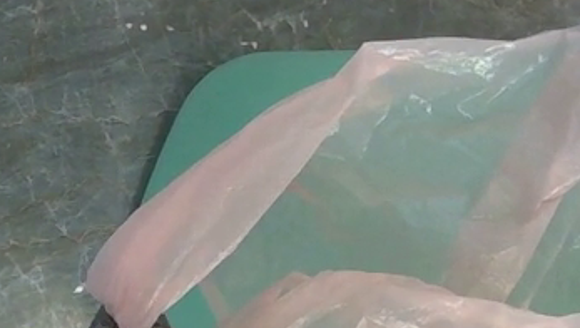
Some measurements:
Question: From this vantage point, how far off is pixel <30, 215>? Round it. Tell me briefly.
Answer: The depth at pixel <30, 215> is 0.33 m.

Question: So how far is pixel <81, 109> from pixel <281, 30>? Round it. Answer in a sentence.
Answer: Measured point to point, pixel <81, 109> and pixel <281, 30> are 0.11 m apart.

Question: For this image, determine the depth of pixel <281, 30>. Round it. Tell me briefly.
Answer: The picture puts pixel <281, 30> at a depth of 0.38 m.

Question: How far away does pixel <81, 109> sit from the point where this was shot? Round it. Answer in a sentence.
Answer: In this image, the depth of pixel <81, 109> is roughly 0.33 m.

